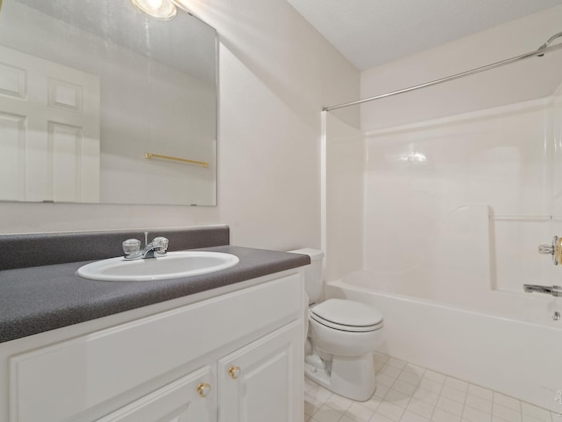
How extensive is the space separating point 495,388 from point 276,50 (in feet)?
7.95

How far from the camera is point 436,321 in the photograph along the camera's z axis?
1.60 metres

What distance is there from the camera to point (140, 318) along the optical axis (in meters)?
0.58

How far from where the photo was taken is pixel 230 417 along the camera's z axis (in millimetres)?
761

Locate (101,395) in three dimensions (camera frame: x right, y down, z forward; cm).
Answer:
(-34, 35, 52)

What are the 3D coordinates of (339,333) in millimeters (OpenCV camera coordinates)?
(315, 653, 1365)

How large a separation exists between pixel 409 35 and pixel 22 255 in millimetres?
2639

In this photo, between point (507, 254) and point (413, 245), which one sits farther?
point (413, 245)

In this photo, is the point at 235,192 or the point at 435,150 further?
the point at 435,150

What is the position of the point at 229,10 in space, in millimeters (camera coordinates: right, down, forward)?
(-270, -1073, 1403)

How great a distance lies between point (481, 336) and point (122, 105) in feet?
7.16

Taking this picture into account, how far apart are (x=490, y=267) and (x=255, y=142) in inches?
77.3

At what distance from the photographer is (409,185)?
7.58 feet

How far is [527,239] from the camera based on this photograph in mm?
1790

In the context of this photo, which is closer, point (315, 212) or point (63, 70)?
point (63, 70)

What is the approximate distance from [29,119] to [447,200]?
8.38ft

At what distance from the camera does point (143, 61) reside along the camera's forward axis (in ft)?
3.70

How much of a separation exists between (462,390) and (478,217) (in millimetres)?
1220

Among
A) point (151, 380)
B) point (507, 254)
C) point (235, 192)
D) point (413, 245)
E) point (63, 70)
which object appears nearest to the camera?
point (151, 380)

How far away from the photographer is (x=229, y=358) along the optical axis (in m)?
0.75

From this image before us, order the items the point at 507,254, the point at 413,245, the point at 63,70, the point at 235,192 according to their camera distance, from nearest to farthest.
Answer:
the point at 63,70 < the point at 235,192 < the point at 507,254 < the point at 413,245

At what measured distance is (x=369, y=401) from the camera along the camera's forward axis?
1.39m

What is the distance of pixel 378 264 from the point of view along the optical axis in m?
2.45
